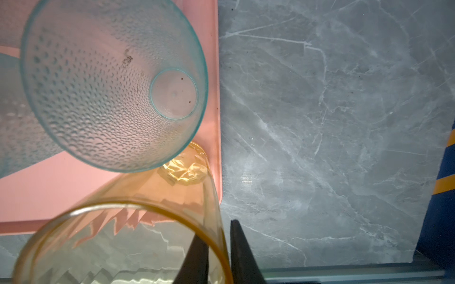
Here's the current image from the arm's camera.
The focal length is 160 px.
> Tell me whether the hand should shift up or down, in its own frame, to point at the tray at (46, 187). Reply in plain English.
In the tool frame, the vertical direction toward the tray at (46, 187) is down.
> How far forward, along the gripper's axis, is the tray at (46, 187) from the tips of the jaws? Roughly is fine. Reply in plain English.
The approach-axis offset between the TCP and the tray at (46, 187) is 8 centimeters.
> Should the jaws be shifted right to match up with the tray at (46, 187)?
no
